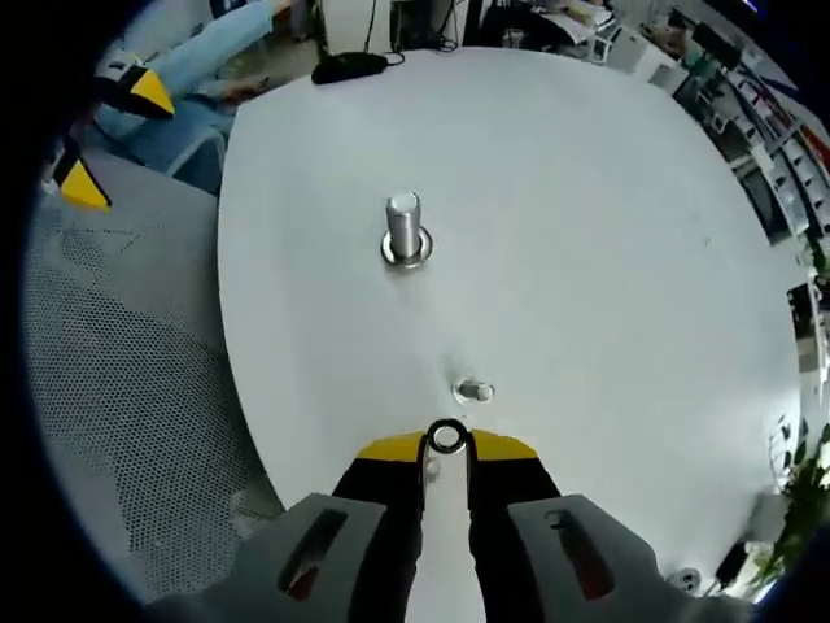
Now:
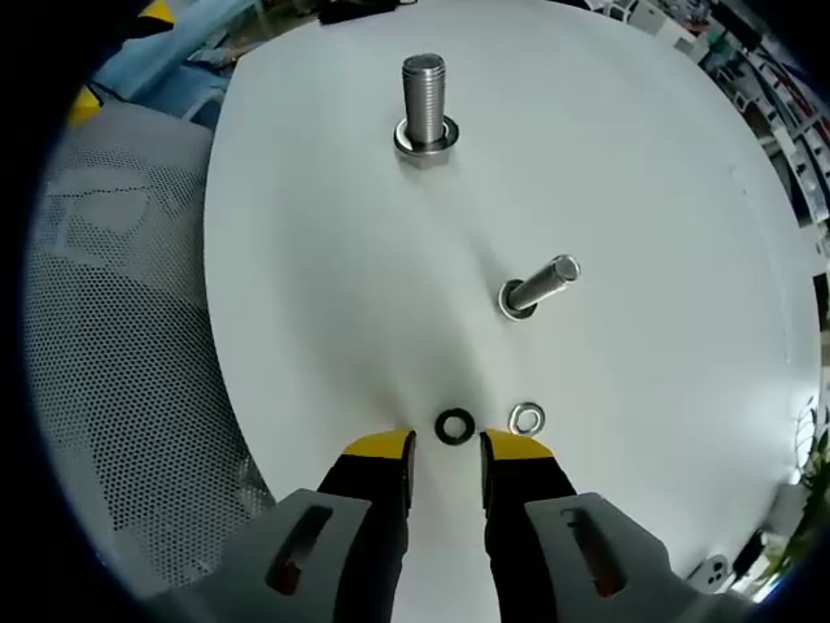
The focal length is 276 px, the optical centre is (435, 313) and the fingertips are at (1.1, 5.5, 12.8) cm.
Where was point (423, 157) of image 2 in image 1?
[404, 267]
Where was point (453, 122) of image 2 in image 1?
[428, 235]
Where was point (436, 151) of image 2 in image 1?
[414, 264]
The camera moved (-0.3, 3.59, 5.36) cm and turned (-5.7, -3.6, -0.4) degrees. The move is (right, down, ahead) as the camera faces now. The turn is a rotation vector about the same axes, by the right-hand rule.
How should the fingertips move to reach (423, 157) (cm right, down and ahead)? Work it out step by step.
In image 1: (404, 267)
Lens distortion: too large to triangulate
Estimated depth ~ 13.7 cm
Right of the camera ~ -0.7 cm
Down from the camera ~ -8.7 cm
From the fingertips = (right, down, depth) - fingertips = (-0.7, -8.7, 13.7) - (1.1, 5.5, 12.8) = (-1.8, -14.2, 0.9) cm
Between the fingers? no
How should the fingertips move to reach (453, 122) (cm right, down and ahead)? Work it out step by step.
In image 1: (428, 235)
Lens distortion: too large to triangulate
Estimated depth ~ 13.4 cm
Right of the camera ~ 1.0 cm
Down from the camera ~ -11.2 cm
From the fingertips = (right, down, depth) - fingertips = (1.0, -11.2, 13.4) - (1.1, 5.5, 12.8) = (-0.1, -16.7, 0.6) cm
Between the fingers? no
